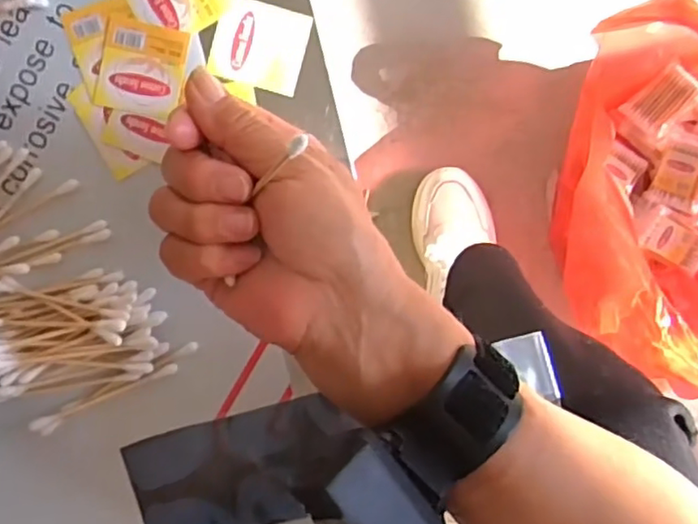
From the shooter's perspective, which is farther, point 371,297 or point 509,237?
point 509,237

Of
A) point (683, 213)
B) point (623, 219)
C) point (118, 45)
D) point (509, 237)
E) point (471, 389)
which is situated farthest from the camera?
point (509, 237)

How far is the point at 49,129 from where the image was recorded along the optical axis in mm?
304

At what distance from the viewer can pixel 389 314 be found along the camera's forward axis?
0.781ft

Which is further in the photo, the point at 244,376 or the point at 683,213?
the point at 683,213

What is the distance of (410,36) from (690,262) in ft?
1.354

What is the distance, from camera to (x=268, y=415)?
316 mm

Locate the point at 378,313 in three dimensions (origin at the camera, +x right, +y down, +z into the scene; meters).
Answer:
(0.011, 0.020, 0.237)

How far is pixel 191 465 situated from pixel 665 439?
0.231 metres

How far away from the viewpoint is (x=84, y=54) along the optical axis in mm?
299

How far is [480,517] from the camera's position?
9.71 inches

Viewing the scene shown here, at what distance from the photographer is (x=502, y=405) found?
0.775 feet

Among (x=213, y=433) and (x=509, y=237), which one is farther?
(x=509, y=237)

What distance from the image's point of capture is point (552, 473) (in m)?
0.232

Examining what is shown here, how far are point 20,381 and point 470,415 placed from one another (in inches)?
8.32

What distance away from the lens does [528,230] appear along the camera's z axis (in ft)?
2.490

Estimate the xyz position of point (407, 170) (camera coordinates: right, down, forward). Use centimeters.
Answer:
(7.4, -11.4, 76.5)

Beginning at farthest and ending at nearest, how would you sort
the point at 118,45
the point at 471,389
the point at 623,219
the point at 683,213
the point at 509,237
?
1. the point at 509,237
2. the point at 683,213
3. the point at 623,219
4. the point at 118,45
5. the point at 471,389

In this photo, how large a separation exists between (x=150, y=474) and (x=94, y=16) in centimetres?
22.7

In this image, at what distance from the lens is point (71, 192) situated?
30.5cm

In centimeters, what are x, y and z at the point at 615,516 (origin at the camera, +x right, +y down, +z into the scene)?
(9.8, 9.3, 22.9)

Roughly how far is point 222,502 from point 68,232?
0.507ft

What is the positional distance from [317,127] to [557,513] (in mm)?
198
